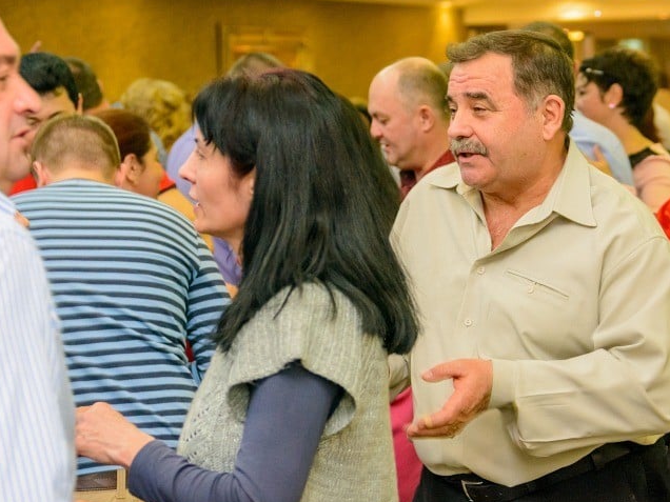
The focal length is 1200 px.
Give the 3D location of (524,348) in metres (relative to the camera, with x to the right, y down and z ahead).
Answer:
(0.39, 0.20, 2.48)

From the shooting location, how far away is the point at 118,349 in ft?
8.97

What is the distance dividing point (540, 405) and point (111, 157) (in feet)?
4.50

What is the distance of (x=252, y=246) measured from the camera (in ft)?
6.40

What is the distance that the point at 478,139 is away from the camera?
258 cm

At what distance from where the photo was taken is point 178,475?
6.08 feet

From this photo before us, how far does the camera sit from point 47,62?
180 inches

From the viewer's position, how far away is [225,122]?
198 centimetres

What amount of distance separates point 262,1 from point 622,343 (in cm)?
1069

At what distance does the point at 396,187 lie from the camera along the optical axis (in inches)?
113

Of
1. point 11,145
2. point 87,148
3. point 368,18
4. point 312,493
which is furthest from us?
point 368,18

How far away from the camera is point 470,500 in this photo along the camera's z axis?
256 cm

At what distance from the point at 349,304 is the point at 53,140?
149 cm

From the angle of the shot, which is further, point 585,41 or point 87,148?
point 585,41

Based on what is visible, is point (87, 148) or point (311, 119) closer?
point (311, 119)

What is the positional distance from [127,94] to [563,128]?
4137 mm

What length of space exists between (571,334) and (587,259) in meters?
0.16

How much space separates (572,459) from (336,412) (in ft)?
2.60

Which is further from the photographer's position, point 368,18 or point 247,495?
point 368,18

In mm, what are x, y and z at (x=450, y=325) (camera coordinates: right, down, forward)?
(249, 161, 2587)

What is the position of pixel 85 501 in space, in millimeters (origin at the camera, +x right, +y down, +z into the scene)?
(-539, 543, 2622)

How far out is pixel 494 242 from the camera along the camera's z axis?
2638mm

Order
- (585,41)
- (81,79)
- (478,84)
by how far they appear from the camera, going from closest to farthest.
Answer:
(478,84)
(81,79)
(585,41)
